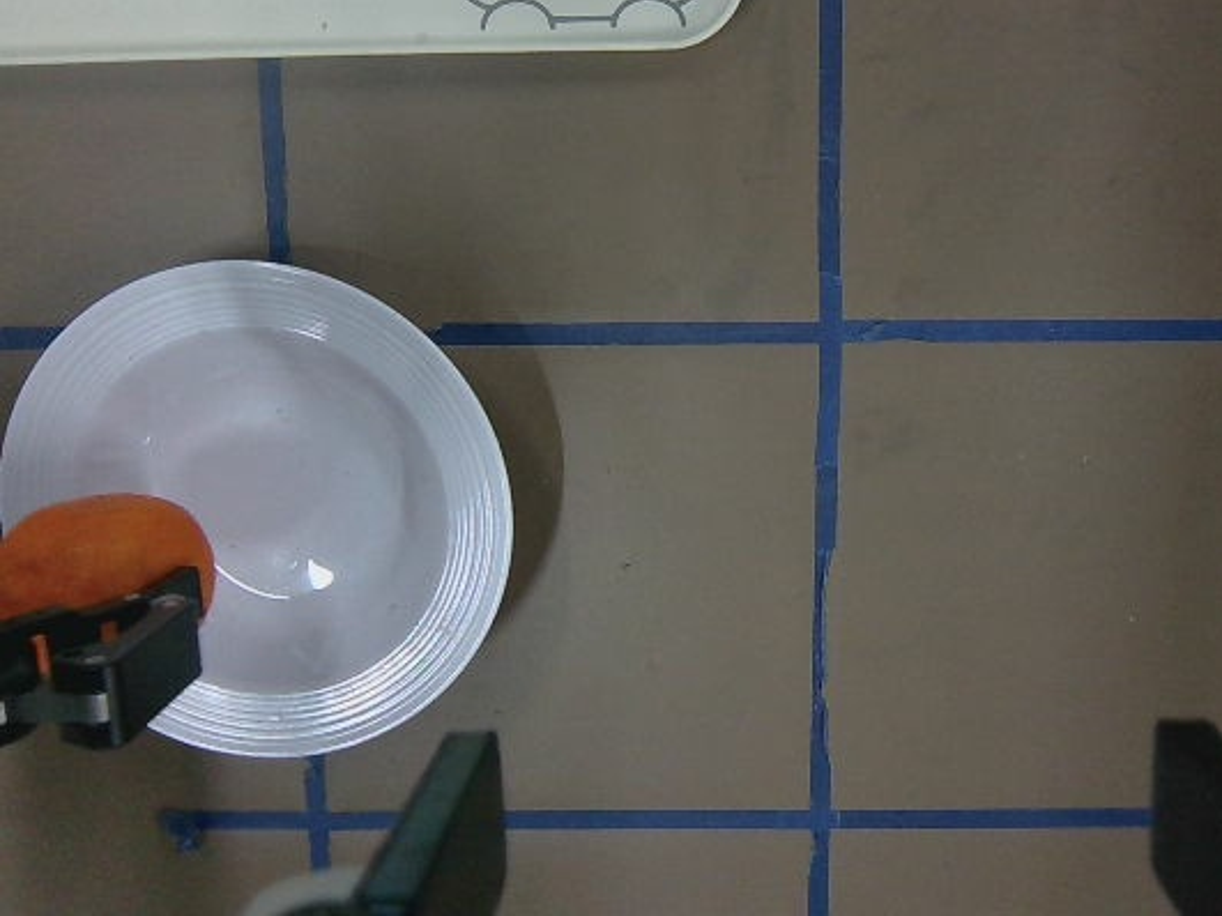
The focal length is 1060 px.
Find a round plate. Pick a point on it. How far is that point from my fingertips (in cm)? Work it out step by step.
Where the fingertips would meet: pixel (822, 756), depth ≈ 16.0 cm
Round plate: pixel (258, 397), depth ≈ 47.6 cm
Forward = object depth − fingertip depth = 47.6 − 16.0 = 31.6 cm
Right of the fingertips ≈ -23.1 cm
Down from the fingertips ≈ -4.2 cm
Straight-line distance = √(forward² + right² + down²) = √(31.6² + (-23.1)² + (-4.2)²) = 39.4 cm
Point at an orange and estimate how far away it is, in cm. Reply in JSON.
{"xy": [83, 553], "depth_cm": 38.4}
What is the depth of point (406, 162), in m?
0.47
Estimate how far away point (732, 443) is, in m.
0.49
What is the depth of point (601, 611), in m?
0.50
